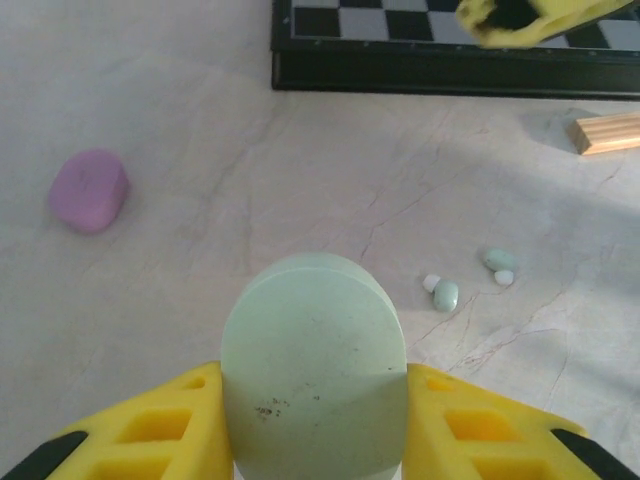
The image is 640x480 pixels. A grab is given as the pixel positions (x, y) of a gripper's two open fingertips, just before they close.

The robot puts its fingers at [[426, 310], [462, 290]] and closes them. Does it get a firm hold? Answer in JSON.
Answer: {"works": true}

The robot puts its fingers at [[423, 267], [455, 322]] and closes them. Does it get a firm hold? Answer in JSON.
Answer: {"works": true}

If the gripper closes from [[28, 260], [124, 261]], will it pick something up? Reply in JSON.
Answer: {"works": false, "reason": "misses"}

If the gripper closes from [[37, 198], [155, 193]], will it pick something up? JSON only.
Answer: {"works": true}

